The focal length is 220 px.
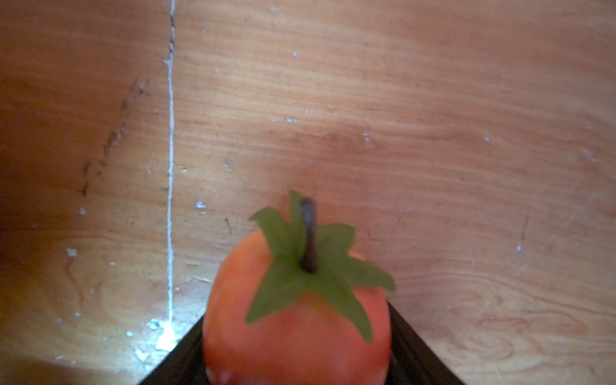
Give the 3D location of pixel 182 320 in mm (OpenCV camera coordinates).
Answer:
(-57, 59, 103)

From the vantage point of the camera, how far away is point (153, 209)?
10.3 centimetres

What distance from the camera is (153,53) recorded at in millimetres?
103

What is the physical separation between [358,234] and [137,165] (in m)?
0.110

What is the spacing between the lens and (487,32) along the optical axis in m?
0.105

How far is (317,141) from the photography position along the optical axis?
4.08 inches

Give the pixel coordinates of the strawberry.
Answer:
(296, 337)

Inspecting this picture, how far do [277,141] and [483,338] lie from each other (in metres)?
0.134

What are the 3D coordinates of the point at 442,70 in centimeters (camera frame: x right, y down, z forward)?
(6.8, -5.3, 10.4)

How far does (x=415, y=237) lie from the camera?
104 mm

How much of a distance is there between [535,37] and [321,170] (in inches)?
4.76

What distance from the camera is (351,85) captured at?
104mm

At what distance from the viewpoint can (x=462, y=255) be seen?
0.105 meters

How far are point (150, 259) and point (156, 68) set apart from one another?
0.085 meters

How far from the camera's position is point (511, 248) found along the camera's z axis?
0.344 feet
